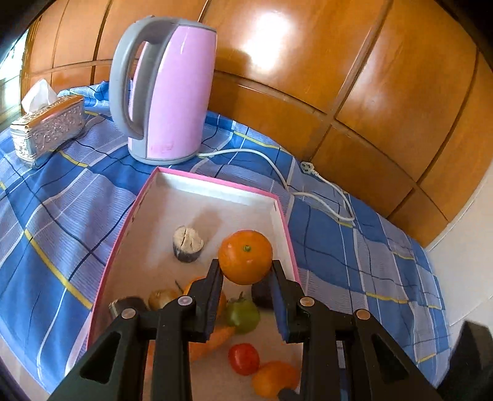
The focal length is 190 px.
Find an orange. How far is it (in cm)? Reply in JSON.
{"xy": [246, 257], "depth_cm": 9.8}
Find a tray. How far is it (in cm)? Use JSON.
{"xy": [216, 183], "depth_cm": 26.6}
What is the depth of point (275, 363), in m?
0.12
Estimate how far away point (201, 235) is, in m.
0.23
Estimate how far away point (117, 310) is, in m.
0.11
